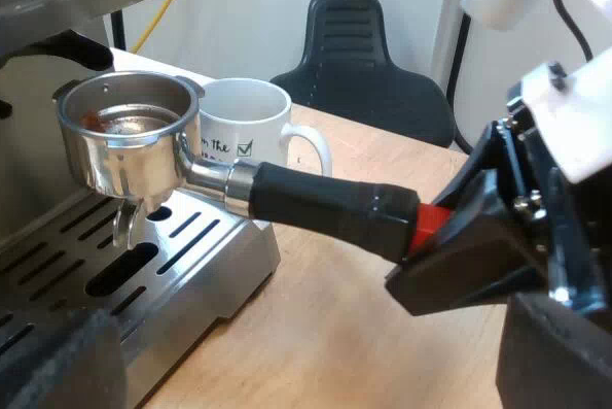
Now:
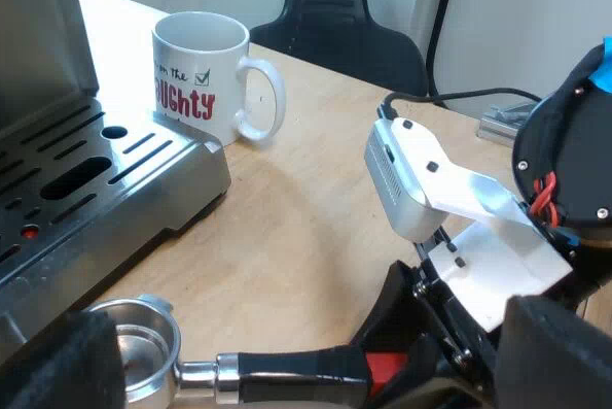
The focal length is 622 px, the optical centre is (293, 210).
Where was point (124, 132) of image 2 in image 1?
[169, 212]
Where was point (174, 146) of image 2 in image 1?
[222, 226]
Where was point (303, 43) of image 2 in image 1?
[325, 91]
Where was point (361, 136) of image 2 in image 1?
hidden
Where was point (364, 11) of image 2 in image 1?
[384, 56]
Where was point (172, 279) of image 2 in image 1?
[226, 374]
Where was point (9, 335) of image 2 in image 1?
out of view
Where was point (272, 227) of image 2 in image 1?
[326, 306]
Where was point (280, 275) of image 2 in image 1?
[342, 363]
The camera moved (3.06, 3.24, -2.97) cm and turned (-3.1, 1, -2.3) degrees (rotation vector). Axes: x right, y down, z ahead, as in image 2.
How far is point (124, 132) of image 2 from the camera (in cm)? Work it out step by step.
In image 1: (169, 212)
Lens distortion: small
Corrected for the turn = (169, 212) rotated by (3.1, -1, 2.3) degrees = (158, 173)
Shift in y = 173 - 132 = 41 px
Pixels from centre = 173 - 210 = -37 px
Depth = (focal length * move down - pixels from centre * move ahead) / shift = (622 * 3.24 - (-37) * (-2.97)) / 41 = (2015.28 - 109.89) / 41 = 1905.39 / 41 = 46.5 cm
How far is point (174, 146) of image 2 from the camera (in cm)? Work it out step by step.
In image 1: (222, 226)
Lens distortion: small
Corrected for the turn = (222, 226) rotated by (3.1, -1, 2.3) degrees = (211, 189)
Shift in y = 189 - 146 = 43 px
Pixels from centre = 189 - 210 = -21 px
Depth = (focal length * move down - pixels from centre * move ahead) / shift = (622 * 3.24 - (-21) * (-2.97)) / 43 = (2015.28 - 62.37) / 43 = 1952.91 / 43 = 45.4 cm
